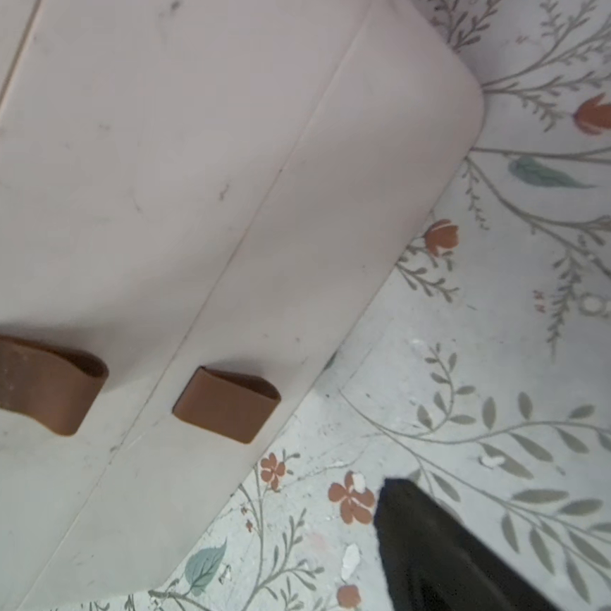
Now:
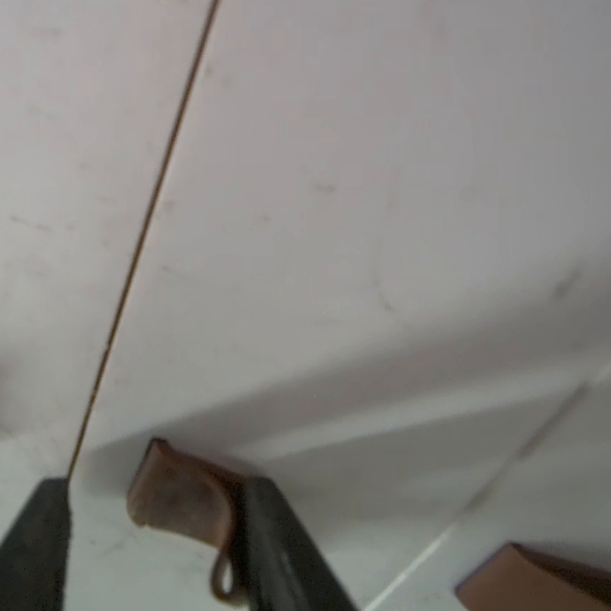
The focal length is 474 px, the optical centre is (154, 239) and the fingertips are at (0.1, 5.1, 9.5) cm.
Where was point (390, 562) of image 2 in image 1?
[139, 397]
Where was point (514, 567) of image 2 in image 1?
[203, 381]
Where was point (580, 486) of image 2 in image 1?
[230, 323]
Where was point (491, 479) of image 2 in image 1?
[191, 324]
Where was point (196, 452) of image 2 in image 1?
[9, 332]
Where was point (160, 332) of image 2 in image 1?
out of view
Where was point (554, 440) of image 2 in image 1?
[220, 291]
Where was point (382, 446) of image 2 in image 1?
[131, 316]
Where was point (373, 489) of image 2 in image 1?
[130, 342]
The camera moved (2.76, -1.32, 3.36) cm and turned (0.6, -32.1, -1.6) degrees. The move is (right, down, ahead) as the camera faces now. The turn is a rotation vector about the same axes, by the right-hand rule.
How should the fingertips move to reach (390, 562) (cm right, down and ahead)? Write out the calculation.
Match in image 1: (139, 397)
Lens distortion: small
Corrected for the turn = (139, 397) rotated by (-0.6, 32.1, 1.6) degrees = (426, 431)
Parallax in y = 431 - 562 = -131 px
Pixels from centre = 431 - 239 = 192 px
Depth = (focal length * move down - pixels from centre * move ahead) / parallax = (474 * (-1.32) - 192 * 3.36) / (-131) = (-625.68 - 645.12) / (-131) = -1270.8 / (-131) = 9.7 cm
Right of the camera: about 4.8 cm
Down from the camera: about 6.2 cm
From the fingertips = (right, down, depth) - fingertips = (4.8, 6.2, 9.7) - (0.1, 5.1, 9.5) = (4.7, 1.1, 0.2) cm
Between the fingers? maybe
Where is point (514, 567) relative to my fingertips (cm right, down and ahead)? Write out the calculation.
Match in image 1: (203, 381)
Lens distortion: small
Corrected for the turn = (203, 381) rotated by (-0.6, 32.1, 1.6) degrees = (519, 430)
Parallax in y = 430 - 567 = -137 px
Pixels from centre = 430 - 239 = 191 px
Depth = (focal length * move down - pixels from centre * move ahead) / parallax = (474 * (-1.32) - 191 * 3.36) / (-137) = (-625.68 - 641.76) / (-137) = -1267.44 / (-137) = 9.3 cm
Right of the camera: about 7.1 cm
Down from the camera: about 6.0 cm
From the fingertips = (right, down, depth) - fingertips = (7.1, 6.0, 9.3) - (0.1, 5.1, 9.5) = (7.0, 0.9, -0.2) cm
Between the fingers? no
